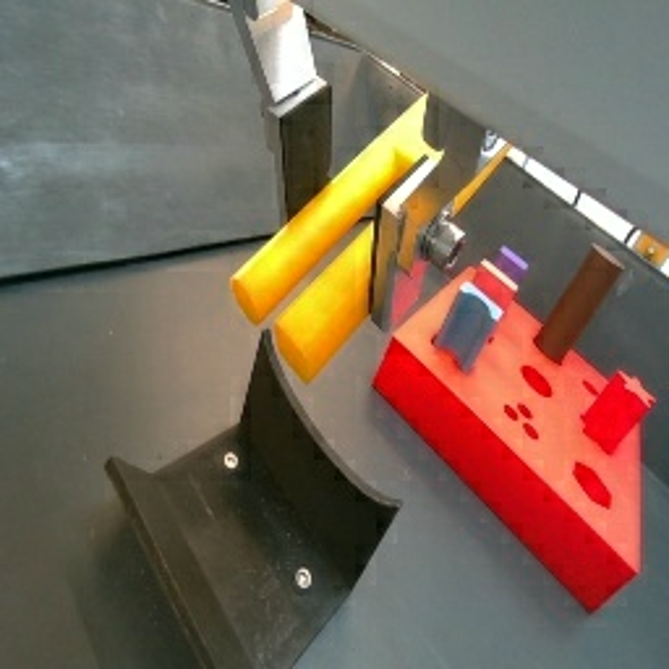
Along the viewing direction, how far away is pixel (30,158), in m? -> 0.324 m
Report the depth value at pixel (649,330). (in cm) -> 49.1 cm
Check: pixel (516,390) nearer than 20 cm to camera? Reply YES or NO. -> NO
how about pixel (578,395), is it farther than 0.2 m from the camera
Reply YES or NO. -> YES
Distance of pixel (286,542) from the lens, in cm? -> 26.1 cm
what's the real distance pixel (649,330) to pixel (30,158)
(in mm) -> 660 mm
